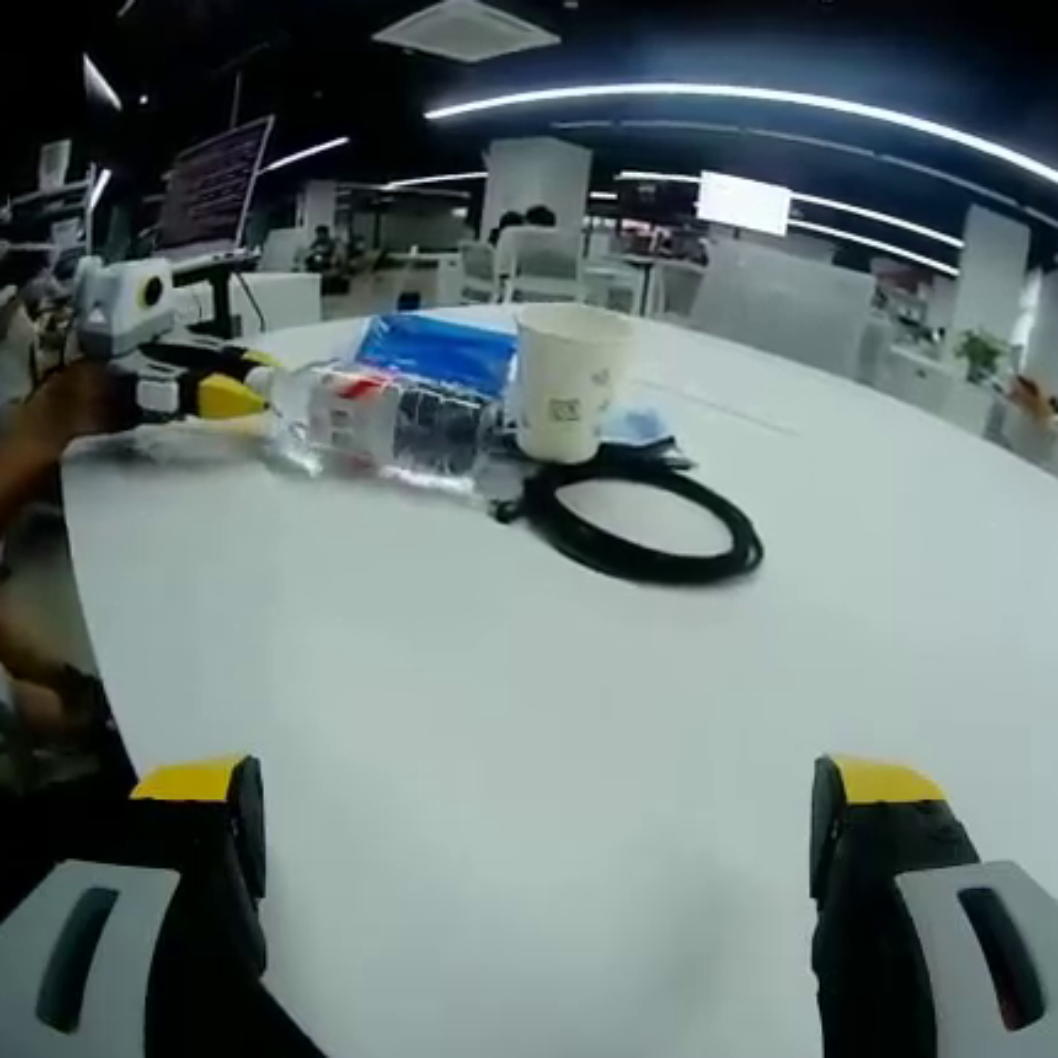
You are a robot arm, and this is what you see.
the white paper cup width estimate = 6.0 cm.
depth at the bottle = 30.5 cm.
